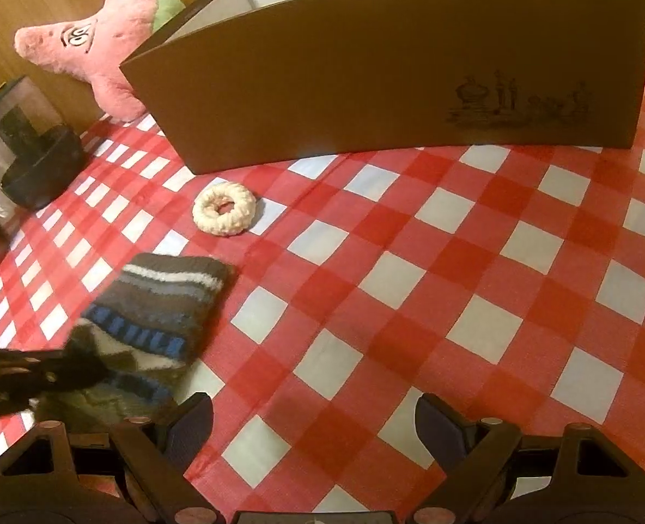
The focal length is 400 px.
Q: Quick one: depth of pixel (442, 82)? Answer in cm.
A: 21.7 centimetres
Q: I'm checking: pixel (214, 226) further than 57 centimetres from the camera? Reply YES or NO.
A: NO
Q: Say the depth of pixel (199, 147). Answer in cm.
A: 29.8 centimetres
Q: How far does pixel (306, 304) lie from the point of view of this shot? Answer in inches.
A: 8.5 inches
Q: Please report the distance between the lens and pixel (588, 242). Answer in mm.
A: 183 millimetres
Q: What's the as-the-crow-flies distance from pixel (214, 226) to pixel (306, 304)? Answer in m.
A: 0.090 metres
